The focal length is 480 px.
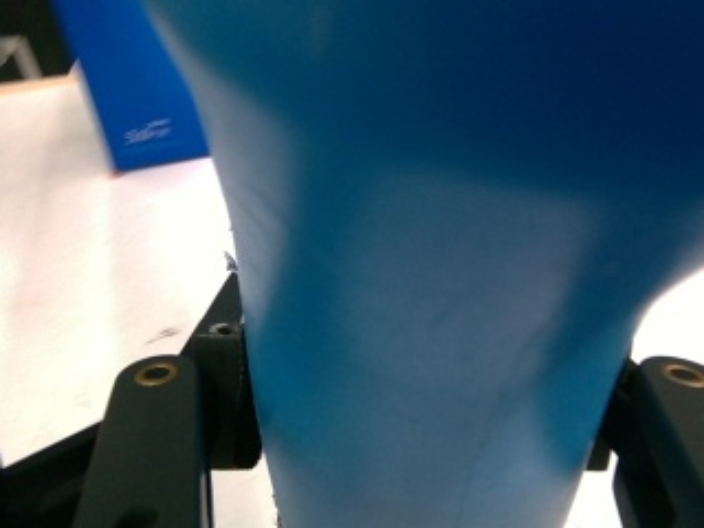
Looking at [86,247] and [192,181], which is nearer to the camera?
[86,247]

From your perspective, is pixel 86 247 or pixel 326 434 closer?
pixel 326 434

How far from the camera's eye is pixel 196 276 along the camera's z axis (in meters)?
0.310

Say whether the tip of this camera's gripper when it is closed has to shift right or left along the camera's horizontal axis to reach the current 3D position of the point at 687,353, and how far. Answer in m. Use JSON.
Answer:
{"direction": "right", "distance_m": 0.181}

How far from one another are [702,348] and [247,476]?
25.7 centimetres

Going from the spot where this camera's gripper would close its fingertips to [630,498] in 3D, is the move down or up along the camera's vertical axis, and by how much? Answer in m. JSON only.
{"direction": "down", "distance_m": 0.028}

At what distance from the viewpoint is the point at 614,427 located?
0.079m

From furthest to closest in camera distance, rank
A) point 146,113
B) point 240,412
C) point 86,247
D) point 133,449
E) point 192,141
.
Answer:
1. point 192,141
2. point 146,113
3. point 86,247
4. point 240,412
5. point 133,449

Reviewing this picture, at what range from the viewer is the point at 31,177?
393 millimetres

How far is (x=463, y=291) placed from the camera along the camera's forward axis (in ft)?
0.170

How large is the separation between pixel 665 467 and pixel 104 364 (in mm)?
265

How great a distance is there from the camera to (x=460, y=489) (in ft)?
0.236

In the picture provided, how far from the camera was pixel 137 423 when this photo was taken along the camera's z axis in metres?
0.062

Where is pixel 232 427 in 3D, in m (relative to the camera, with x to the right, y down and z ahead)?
(-0.019, 0.027, 0.077)

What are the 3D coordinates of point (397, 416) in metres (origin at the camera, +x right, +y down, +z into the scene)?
(0.006, 0.021, 0.064)

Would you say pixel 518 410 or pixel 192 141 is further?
pixel 192 141

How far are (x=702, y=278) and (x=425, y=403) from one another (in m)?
0.336

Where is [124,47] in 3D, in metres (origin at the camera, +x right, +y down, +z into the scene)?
(-0.164, -0.156, 0.340)

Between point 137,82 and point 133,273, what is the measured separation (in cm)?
15.3

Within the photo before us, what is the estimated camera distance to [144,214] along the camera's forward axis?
35.8 cm

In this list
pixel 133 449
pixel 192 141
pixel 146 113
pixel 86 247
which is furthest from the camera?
pixel 192 141

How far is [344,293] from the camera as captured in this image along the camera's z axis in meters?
0.055

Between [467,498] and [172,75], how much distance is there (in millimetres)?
377

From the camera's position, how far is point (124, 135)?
0.378 metres

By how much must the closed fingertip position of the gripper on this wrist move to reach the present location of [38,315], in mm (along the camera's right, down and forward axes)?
(-196, 25, 170)

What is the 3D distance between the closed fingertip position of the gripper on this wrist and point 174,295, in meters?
0.219
